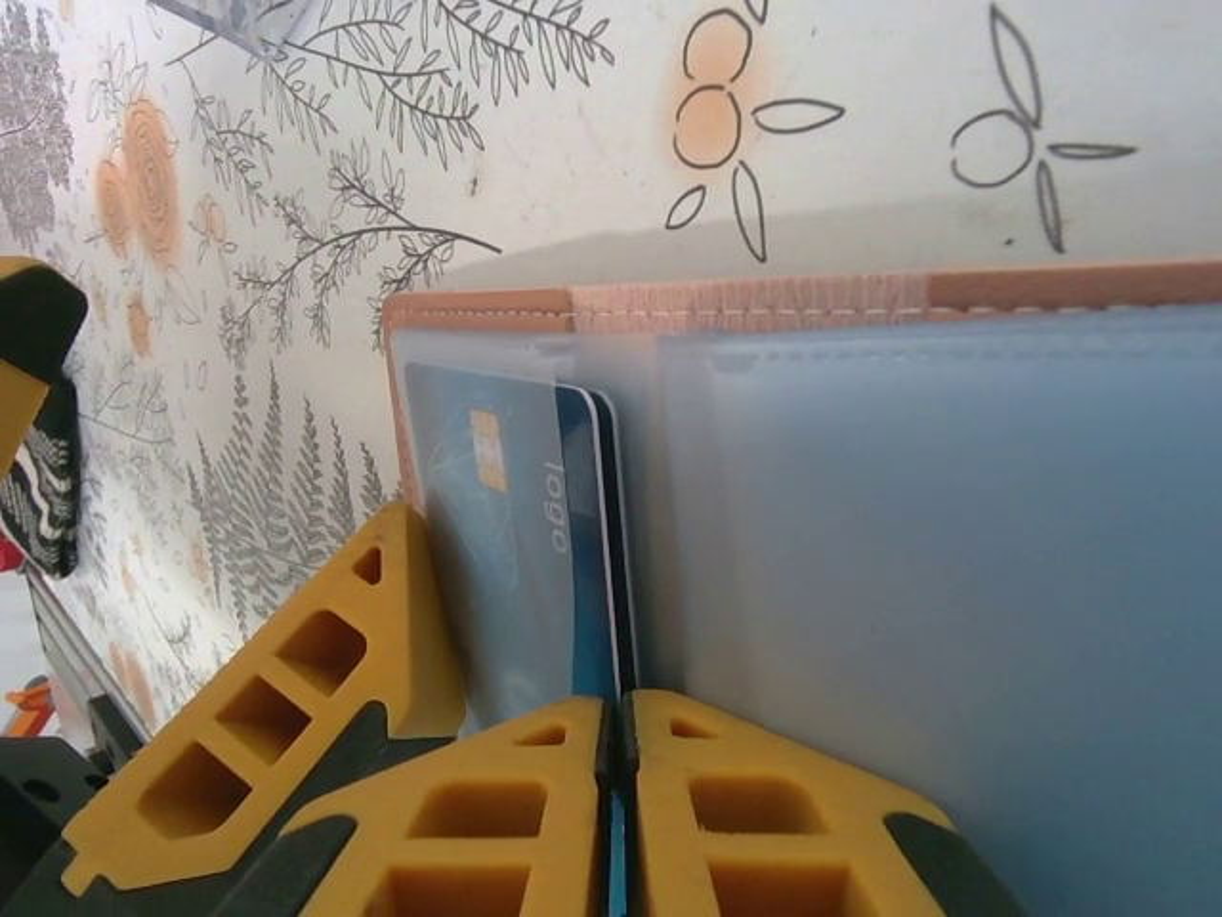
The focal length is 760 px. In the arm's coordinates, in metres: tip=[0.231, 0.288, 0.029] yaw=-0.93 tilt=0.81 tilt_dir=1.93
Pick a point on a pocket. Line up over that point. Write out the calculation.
Pocket: pixel (917, 575)
Where the gripper would land: (697, 683)
Offset right in the image ≈ 0.032 m
Offset up in the image ≈ 0.028 m
Image right, in the arm's axes = (cos(yaw), sin(yaw)) = (cos(-0.93), sin(-0.93)) = (0.598, -0.802)
Image up, in the arm's axes = (-sin(yaw), cos(yaw)) = (0.802, 0.598)
Move = offset right × image right + offset up × image up = 0.032 × (0.598, -0.802) + 0.028 × (0.802, 0.598) = (0.042, -0.009) m
New position = tip + move = (0.231, 0.288) + (0.042, -0.009) = (0.273, 0.279) m
Distance to move = √(0.042² + (-0.009)²) = 0.043 m
Already lined up (within 0.02 m)? 0.043 ≥ 0.02, so no
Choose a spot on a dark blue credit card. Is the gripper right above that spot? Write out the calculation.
Dark blue credit card: pixel (608, 575)
Where the gripper would land: (697, 683)
Offset right in the image ≈ -0.003 m
Offset up in the image ≈ 0.020 m
Image right, in the arm's axes = (cos(yaw), sin(yaw)) = (cos(-0.93), sin(-0.93)) = (0.598, -0.802)
Image up, in the arm's axes = (-sin(yaw), cos(yaw)) = (0.802, 0.598)
Move = offset right × image right + offset up × image up = -0.003 × (0.598, -0.802) + 0.020 × (0.802, 0.598) = (0.014, 0.014) m
New position = tip + move = (0.231, 0.288) + (0.014, 0.014) = (0.245, 0.302) m
Distance to move = √(0.014² + 0.014²) = 0.01980 m
Lined up (within 0.02 m)? 0.01980 < 0.02, so yes
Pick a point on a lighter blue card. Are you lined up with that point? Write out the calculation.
Lighter blue card: pixel (501, 537)
Where the gripper would land: (697, 683)
Offset right in the image ≈ -0.026 m
Offset up in the image ≈ 0.018 m
Image right, in the arm's axes = (cos(yaw), sin(yaw)) = (cos(-0.93), sin(-0.93)) = (0.598, -0.802)
Image up, in the arm's axes = (-sin(yaw), cos(yaw)) = (0.802, 0.598)
Move = offset right × image right + offset up × image up = -0.026 × (0.598, -0.802) + 0.018 × (0.802, 0.598) = (-0.001, 0.032) m
New position = tip + move = (0.231, 0.288) + (-0.001, 0.032) = (0.230, 0.320) m
Distance to move = √((-0.001)² + 0.032²) = 0.032 m
Lined up (within 0.02 m)? 0.032 ≥ 0.02, so no
